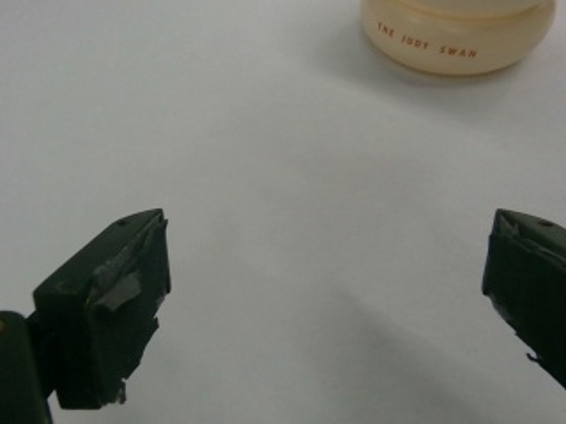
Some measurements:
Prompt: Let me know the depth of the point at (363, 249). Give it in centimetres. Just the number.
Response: 15.1

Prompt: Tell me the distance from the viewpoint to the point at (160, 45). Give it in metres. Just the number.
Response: 0.244

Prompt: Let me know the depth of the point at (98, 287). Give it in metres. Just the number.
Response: 0.065

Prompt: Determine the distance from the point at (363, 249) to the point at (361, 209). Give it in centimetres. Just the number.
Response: 1.9

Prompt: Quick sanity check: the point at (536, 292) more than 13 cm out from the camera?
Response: no

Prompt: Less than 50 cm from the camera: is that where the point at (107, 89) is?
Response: yes

